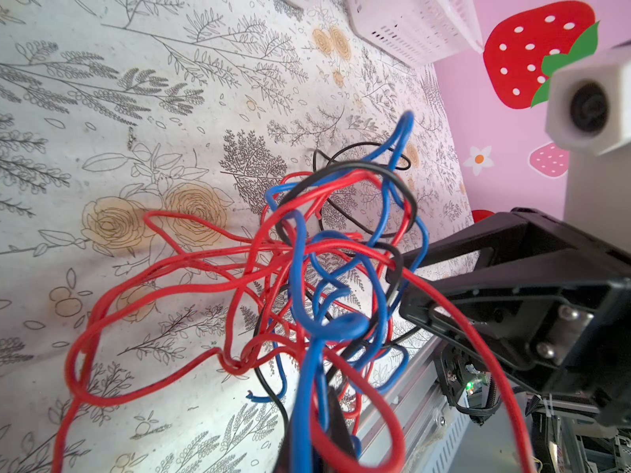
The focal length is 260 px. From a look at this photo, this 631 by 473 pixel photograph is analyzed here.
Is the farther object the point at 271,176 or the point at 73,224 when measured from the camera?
the point at 271,176

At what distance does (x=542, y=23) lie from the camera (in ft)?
1.72

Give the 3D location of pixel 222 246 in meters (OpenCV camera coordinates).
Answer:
(-0.061, 0.006, 0.174)

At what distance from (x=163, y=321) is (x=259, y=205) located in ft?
0.31

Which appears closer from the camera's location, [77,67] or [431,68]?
[77,67]

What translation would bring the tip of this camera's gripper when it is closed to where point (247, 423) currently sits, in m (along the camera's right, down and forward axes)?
(-0.042, 0.054, 0.069)

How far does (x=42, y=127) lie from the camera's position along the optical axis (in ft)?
0.41

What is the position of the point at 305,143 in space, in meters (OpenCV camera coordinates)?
(-0.009, -0.081, 0.252)

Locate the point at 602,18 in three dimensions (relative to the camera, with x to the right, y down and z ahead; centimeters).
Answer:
(49.7, -35.2, 47.2)

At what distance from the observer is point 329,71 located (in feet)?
1.00

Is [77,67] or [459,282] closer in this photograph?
[459,282]

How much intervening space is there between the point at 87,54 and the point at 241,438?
21.9cm

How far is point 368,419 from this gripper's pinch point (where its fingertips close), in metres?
0.18

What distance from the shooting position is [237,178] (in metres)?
0.19

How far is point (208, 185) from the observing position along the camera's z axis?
17.7 centimetres

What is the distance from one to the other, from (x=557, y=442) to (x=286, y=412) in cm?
81.1

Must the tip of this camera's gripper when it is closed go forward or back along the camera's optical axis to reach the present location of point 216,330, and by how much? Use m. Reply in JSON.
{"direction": "forward", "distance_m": 0.069}

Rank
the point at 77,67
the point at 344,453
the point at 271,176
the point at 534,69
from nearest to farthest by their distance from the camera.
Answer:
1. the point at 344,453
2. the point at 77,67
3. the point at 271,176
4. the point at 534,69

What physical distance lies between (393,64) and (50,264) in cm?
48.9

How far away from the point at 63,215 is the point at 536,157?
2.394 feet

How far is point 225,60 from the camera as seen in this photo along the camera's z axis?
208mm

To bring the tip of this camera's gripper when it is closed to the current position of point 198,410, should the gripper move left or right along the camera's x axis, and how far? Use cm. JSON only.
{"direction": "left", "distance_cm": 6.5}

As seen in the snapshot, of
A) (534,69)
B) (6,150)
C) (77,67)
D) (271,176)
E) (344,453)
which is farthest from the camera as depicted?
(534,69)

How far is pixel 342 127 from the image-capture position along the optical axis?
11.79 inches

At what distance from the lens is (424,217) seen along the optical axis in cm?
40.6

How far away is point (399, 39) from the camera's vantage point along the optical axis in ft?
1.24

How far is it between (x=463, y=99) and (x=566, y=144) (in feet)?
2.02
